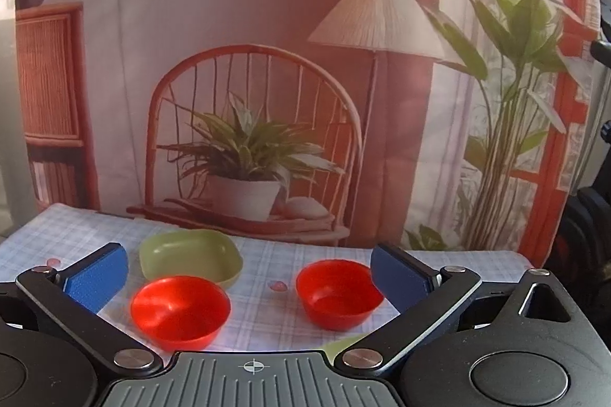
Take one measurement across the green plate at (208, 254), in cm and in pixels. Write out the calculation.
Real span ≈ 16.0 cm
Opposite edges: (138, 250), (242, 262)
Span in the image = √((242 - 138)² + (262 - 250)²) = 105 px
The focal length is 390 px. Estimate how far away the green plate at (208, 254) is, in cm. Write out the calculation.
Depth = focal length × real span / span in the image = 390 × 16.0 / 105 = 59.4 cm
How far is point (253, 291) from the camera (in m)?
0.533
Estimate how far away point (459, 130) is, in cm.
65.4
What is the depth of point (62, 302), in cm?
7.2
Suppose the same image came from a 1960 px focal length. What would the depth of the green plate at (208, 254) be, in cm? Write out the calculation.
Depth = focal length × real span / span in the image = 1960 × 16.0 / 105 = 298.7 cm
